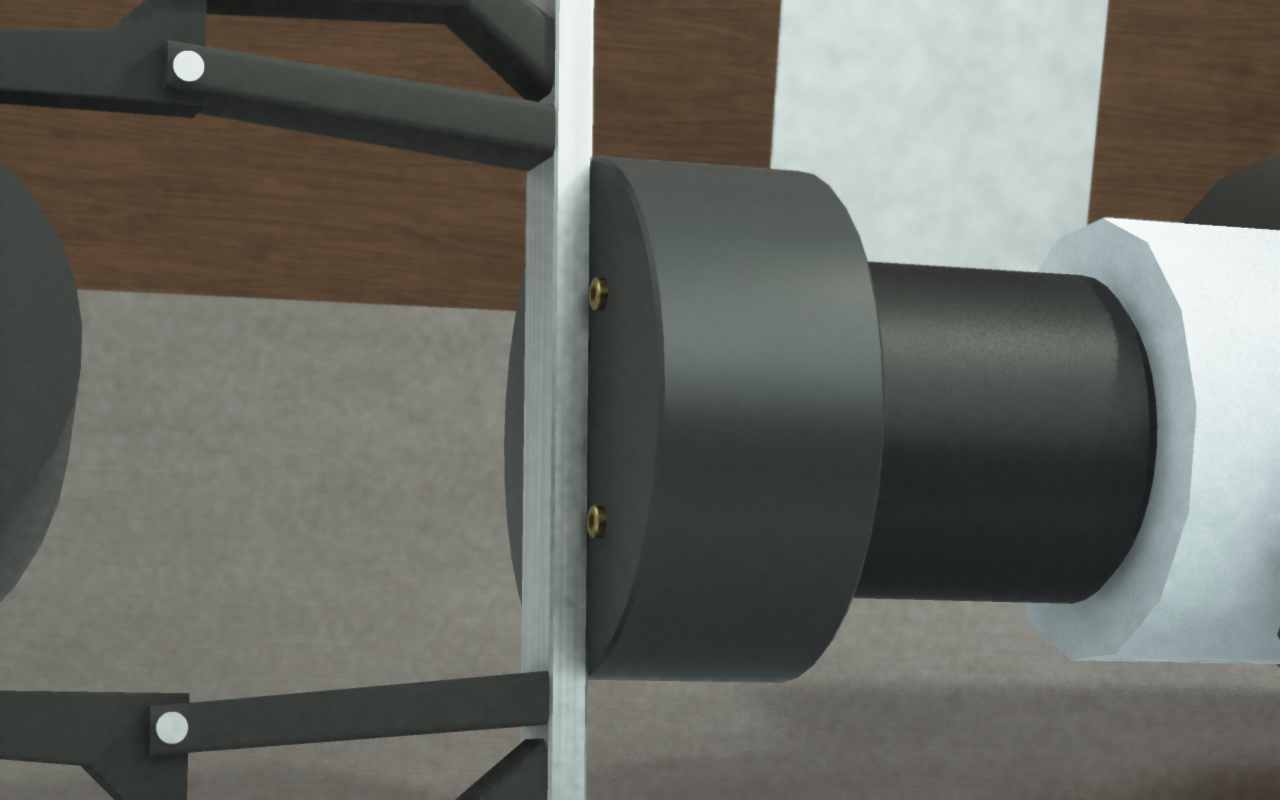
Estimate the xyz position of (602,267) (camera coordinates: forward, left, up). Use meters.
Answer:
(0.448, 0.006, 0.020)

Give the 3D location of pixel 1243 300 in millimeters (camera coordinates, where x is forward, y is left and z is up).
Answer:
(463, -93, 15)

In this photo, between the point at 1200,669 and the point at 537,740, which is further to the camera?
the point at 1200,669

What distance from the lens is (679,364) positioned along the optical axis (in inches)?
16.60

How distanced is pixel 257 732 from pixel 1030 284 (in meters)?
0.139

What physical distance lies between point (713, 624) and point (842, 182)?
3.179 meters

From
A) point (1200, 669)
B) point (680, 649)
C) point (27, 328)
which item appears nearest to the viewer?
point (27, 328)

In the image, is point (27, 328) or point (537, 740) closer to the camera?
point (27, 328)

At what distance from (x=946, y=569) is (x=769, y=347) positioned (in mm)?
55

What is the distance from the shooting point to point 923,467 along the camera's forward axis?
44.8cm

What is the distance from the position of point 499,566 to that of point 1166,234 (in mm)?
197

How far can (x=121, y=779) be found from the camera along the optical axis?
425 millimetres

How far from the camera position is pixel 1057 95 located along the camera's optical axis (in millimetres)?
3567

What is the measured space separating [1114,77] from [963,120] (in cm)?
51.3

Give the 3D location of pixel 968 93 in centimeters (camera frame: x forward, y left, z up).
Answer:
(356.6, -39.1, 36.5)

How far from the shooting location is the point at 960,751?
54.1cm

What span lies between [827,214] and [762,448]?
0.134ft

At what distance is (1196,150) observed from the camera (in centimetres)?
401.9

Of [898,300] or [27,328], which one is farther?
[898,300]

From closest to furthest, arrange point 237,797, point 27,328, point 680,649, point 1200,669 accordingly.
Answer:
point 27,328
point 680,649
point 237,797
point 1200,669

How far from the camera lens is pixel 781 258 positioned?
43.4 cm

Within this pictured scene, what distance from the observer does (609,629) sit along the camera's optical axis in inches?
17.21

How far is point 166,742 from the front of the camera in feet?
1.391
